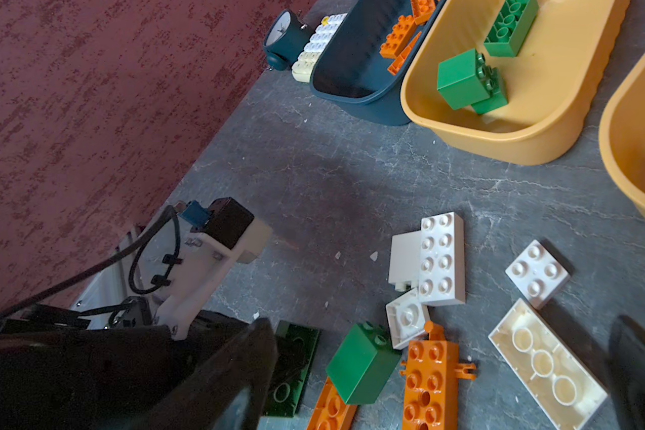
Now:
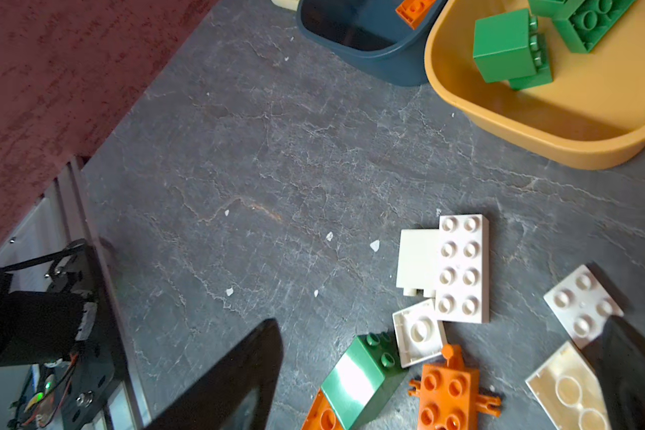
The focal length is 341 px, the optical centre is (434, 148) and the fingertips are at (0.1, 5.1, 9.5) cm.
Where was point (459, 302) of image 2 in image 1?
[436, 283]
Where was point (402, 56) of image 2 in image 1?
[387, 98]
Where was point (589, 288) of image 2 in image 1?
[539, 256]
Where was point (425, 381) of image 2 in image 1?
[410, 353]
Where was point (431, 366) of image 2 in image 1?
[414, 340]
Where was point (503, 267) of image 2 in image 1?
[476, 255]
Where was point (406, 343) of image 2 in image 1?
[397, 329]
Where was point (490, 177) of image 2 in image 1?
[463, 185]
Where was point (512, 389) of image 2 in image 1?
[485, 356]
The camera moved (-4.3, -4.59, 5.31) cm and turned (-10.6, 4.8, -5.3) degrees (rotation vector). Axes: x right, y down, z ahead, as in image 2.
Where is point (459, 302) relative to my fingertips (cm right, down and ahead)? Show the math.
Match in image 1: (436, 283)
Lens distortion: small
With the camera's turn undone = (436, 283) rotated by (10.6, -4.8, 5.3) degrees = (399, 213)
Shift in y = 213 − 302 = -89 px
Pixels from centre = 213 − 148 = 65 px
Depth = (focal length × move down − pixels from centre × move ahead) ÷ shift = (341 × (-4.59) − 65 × 5.31) ÷ (-89) = (-1565.19 − 345.15) ÷ (-89) = -1910.34 ÷ (-89) = 21.5 cm
Right of the camera ≈ 1.6 cm
Down from the camera ≈ 9.1 cm
Offset = (right, down, depth) − fingertips = (1.6, 9.1, 21.5) − (0.1, 5.1, 9.5) = (1.5, 4.0, 12.0) cm
If I closed now, would that point be between the fingertips? no
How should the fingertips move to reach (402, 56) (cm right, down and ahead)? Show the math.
Match in image 1: (387, 98)
Lens distortion: small
With the camera's turn undone = (387, 98) rotated by (10.6, -4.8, 5.3) degrees = (363, 24)
Shift in x = 363 − 402 = -39 px
Pixels from centre = 363 − 434 = -71 px
Depth = (focal length × move right − pixels from centre × move ahead) ÷ shift = (341 × (-4.3) − (-71) × 5.31) ÷ (-39) = (-1466.3 − (-377.01)) ÷ (-39) = -1089.29 ÷ (-39) = 27.9 cm
Right of the camera ≈ -2.7 cm
Down from the camera ≈ -7.0 cm
Offset = (right, down, depth) − fingertips = (-2.7, -7.0, 27.9) − (0.1, 5.1, 9.5) = (-2.8, -12.1, 18.4) cm
If I closed now, would that point be between the fingertips? no
